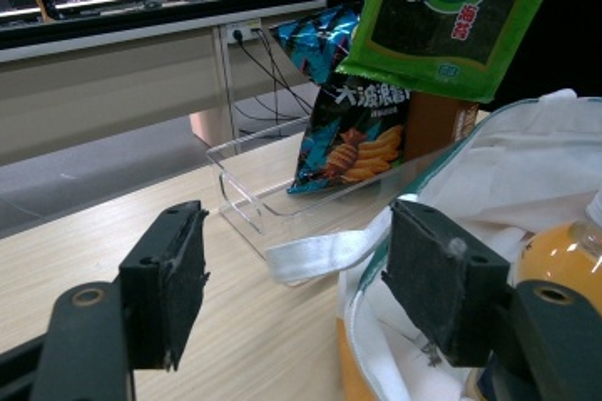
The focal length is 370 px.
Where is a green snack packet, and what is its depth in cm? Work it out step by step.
Location: (435, 45)
Endpoints: (352, 51), (515, 51)
Size in pixels = 515 - 352 = 163 px
Real size ≈ 11.8 cm
Distance = focal length · real size / size in pixels = 370 · 11.8 / 163 = 26.8 cm
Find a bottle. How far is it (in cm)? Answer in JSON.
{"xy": [572, 254], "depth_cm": 14.8}
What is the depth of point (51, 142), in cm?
136.9
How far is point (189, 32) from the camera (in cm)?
146.0
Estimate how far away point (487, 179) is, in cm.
28.9
